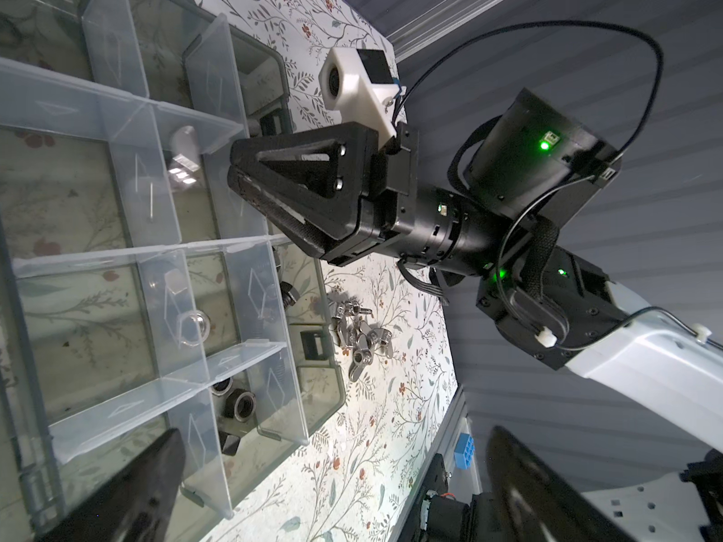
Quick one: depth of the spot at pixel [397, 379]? 0.476 m
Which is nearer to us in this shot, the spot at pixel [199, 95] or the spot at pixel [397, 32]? the spot at pixel [199, 95]
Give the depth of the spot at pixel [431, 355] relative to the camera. 0.609 m
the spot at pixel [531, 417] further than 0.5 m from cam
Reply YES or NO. YES
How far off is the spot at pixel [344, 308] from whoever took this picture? 0.350 m
